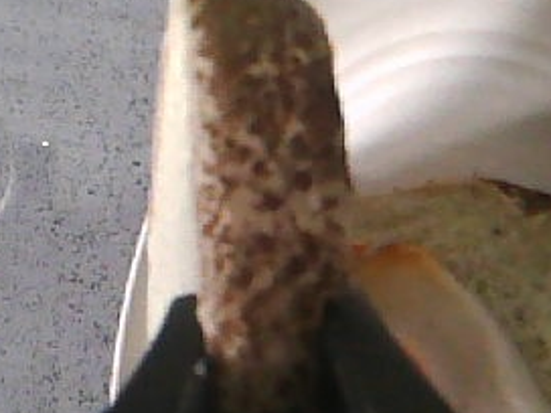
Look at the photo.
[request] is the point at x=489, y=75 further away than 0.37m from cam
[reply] No.
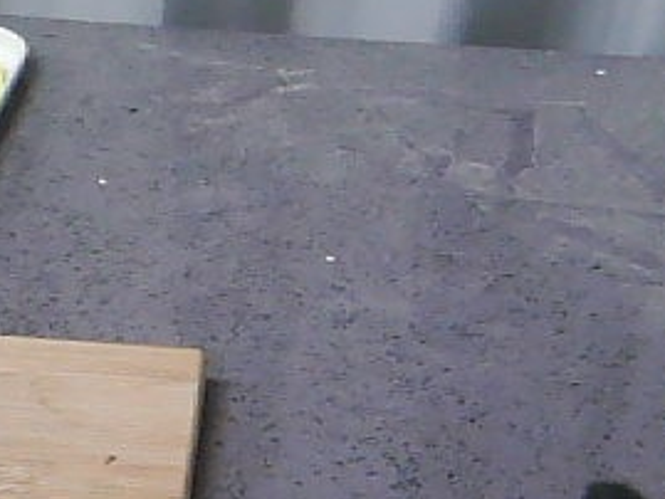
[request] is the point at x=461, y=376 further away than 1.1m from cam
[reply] No.
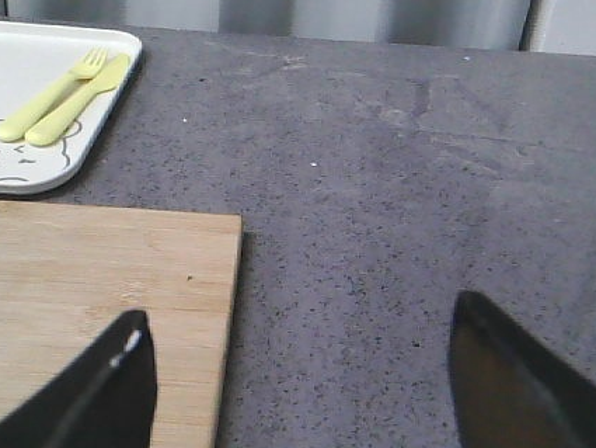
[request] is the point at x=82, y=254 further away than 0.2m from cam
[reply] Yes.
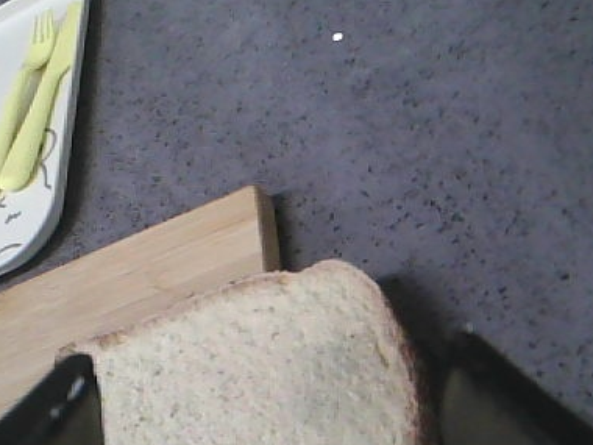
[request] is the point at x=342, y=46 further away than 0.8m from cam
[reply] No.
